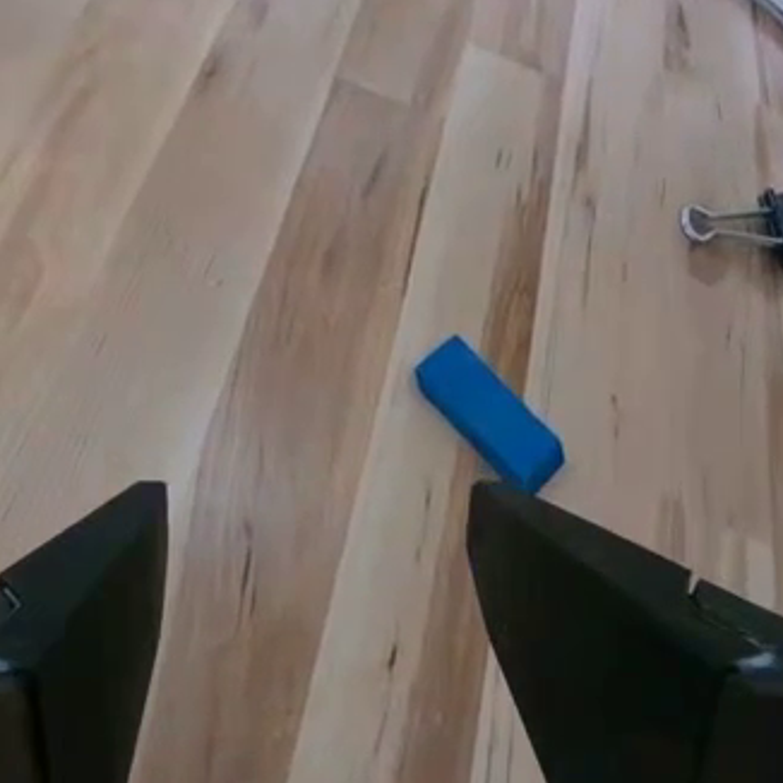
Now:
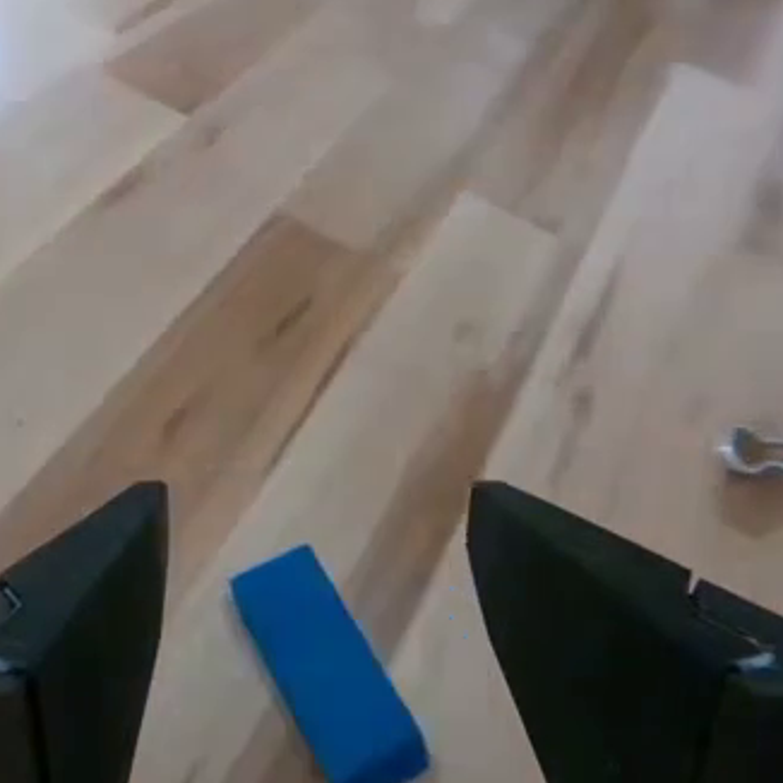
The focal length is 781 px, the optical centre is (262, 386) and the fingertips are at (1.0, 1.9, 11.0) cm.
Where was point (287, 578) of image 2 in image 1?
[450, 360]
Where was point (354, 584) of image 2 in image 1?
[484, 357]
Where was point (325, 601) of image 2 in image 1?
[480, 370]
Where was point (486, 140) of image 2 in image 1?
out of view
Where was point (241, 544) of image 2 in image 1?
[405, 345]
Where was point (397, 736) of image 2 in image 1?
[546, 444]
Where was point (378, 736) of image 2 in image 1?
[534, 447]
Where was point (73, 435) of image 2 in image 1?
[259, 287]
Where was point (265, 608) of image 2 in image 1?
[443, 383]
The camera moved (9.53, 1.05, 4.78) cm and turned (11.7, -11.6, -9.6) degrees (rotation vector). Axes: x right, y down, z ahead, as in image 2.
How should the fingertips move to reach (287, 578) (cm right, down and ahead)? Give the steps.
In image 1: (450, 360)
Lens distortion: small
With the camera's turn undone = (450, 360) rotated by (-11.7, 11.6, 9.6) degrees = (622, 574)
Disparity in x = 622 - 287 = 335 px
Pixels from centre = 622 - 262 = 360 px
Depth = (focal length × move right - pixels from centre × move ahead) / disparity = (781 × 9.53 - 360 × 4.78) / 335 = (7442.93 - 1720.8) / 335 = 5722.13 / 335 = 17.1 cm
Right of the camera = (x - centre x) × depth / focal length = (287 - 262) × 17.1 / 781 = 0.5 cm
Down from the camera = (y - centre y) × depth / focal length = (578 - 386) × 17.1 / 781 = 4.2 cm
Offset = (right, down, depth) - fingertips = (0.5, 4.2, 17.1) - (1.0, 1.9, 11.0) = (-0.5, 2.3, 6.1) cm
Between the fingers? no
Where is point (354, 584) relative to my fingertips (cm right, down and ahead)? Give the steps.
In image 1: (484, 357)
Lens distortion: small
With the camera's turn undone = (484, 357) rotated by (-11.7, 11.6, 9.6) degrees = (662, 578)
Disparity in x = 662 - 354 = 308 px
Pixels from centre = 662 - 262 = 400 px
Depth = (focal length × move right - pixels from centre × move ahead) / disparity = (781 × 9.53 - 400 × 4.78) / 308 = (7442.93 - 1912) / 308 = 5530.93 / 308 = 18.0 cm
Right of the camera = (x - centre x) × depth / focal length = (354 - 262) × 18.0 / 781 = 2.1 cm
Down from the camera = (y - centre y) × depth / focal length = (584 - 386) × 18.0 / 781 = 4.6 cm
Offset = (right, down, depth) - fingertips = (2.1, 4.6, 18.0) - (1.0, 1.9, 11.0) = (1.1, 2.7, 7.0) cm
Between the fingers? no
